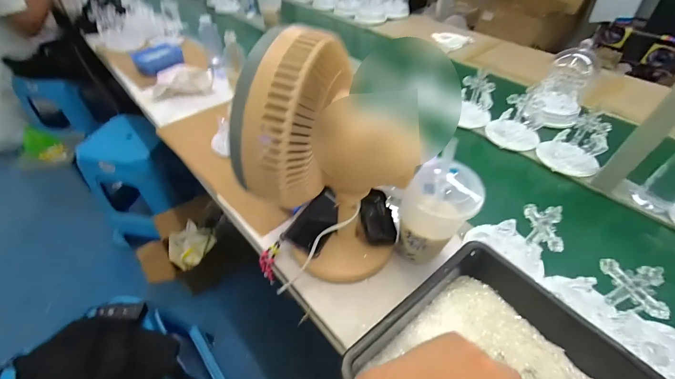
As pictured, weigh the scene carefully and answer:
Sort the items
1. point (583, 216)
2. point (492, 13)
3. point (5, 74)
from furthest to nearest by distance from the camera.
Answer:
point (492, 13) → point (5, 74) → point (583, 216)

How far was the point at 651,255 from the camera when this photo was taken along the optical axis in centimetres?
61.0

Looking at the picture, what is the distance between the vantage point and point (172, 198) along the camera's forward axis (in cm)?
121.3

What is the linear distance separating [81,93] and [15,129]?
21.77 inches

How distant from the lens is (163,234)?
1165 millimetres

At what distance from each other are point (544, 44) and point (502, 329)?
2645 millimetres

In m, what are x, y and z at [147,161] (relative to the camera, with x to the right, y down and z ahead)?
(-0.720, -0.106, 1.108)

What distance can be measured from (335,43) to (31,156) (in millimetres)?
1794

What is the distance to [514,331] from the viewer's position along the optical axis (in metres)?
0.413

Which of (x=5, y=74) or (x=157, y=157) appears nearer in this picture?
(x=157, y=157)

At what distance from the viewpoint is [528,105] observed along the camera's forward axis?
2.443ft

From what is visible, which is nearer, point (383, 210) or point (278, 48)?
point (278, 48)

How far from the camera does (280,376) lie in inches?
45.43

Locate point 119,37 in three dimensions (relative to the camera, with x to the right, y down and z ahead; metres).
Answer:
(-0.822, -0.572, 1.103)

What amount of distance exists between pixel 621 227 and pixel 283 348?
1155 mm

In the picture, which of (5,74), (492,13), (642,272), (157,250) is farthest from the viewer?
(492,13)

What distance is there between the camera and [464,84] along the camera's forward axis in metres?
0.834

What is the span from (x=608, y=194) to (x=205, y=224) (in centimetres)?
131.5

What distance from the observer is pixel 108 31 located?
1102 millimetres

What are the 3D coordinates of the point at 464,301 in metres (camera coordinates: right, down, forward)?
(0.189, 0.166, 0.434)

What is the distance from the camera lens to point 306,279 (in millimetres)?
483

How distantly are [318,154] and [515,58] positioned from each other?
3.397 feet

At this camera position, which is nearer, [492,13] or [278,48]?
[278,48]
